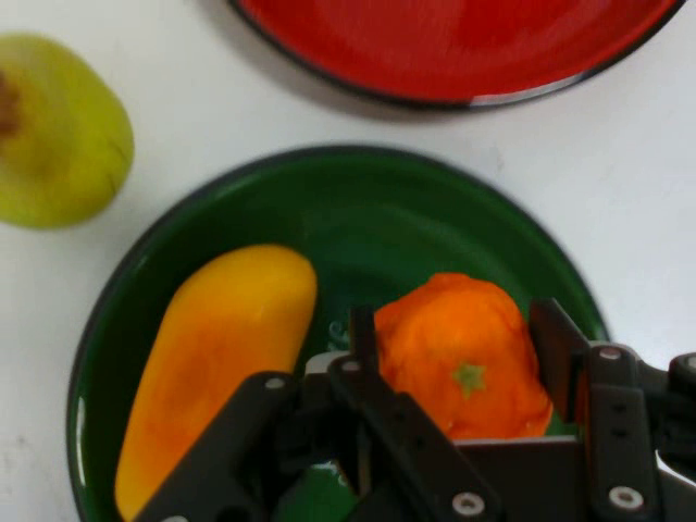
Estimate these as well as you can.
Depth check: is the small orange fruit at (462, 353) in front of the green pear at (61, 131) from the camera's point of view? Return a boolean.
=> true
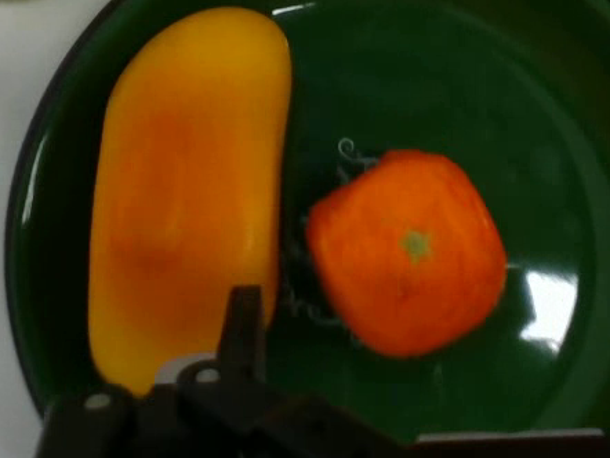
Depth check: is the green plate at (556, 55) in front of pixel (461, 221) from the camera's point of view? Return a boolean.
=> false
